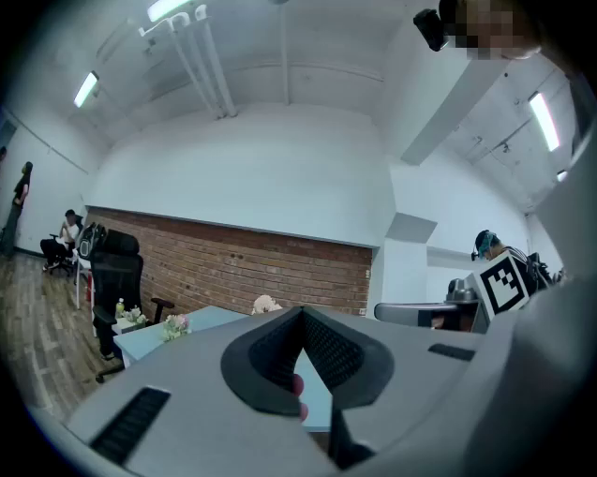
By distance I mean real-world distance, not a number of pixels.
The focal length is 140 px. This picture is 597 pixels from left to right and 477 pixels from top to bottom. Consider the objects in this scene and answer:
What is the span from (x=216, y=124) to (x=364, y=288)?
235.0cm

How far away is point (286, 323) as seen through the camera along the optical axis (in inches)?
3.40

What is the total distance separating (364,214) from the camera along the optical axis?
102.6 cm

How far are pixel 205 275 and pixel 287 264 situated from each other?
699mm

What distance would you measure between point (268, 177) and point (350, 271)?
1.00 meters

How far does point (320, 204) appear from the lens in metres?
1.04

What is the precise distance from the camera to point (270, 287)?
1038mm

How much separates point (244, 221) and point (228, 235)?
24.3 cm

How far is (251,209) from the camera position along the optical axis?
40.68 inches

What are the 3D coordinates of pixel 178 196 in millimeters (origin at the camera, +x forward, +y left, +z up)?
(1071, 1126, 394)

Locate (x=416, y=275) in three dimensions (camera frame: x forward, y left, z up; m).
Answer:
(0.853, -0.874, -0.281)

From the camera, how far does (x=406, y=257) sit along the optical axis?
88.9cm

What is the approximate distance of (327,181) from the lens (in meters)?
1.09

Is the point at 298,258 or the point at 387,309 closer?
the point at 387,309

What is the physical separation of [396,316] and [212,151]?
5.733ft

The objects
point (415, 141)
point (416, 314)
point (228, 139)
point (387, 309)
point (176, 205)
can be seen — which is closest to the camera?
point (416, 314)

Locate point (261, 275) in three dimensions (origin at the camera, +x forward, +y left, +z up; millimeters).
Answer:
(1057, 290, -290)

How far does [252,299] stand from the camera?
3.329 ft

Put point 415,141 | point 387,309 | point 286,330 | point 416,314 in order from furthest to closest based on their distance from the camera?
point 415,141
point 387,309
point 416,314
point 286,330

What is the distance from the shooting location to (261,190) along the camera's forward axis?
3.504ft

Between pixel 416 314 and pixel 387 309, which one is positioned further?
pixel 387 309

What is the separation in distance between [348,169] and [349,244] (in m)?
0.65
